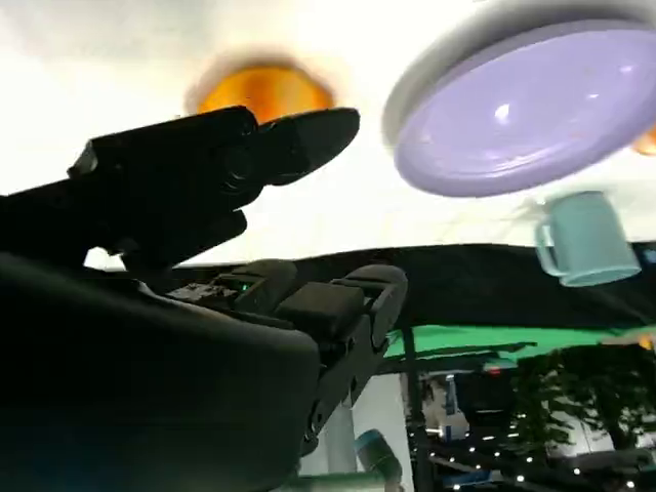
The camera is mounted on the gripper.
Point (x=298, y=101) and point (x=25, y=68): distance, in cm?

16.1 cm

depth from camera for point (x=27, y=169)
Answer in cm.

32.5 cm

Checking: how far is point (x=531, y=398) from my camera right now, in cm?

384.2 cm

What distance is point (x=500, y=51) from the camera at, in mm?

231 mm

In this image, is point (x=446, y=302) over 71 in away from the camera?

nope

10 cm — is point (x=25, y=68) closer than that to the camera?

nope

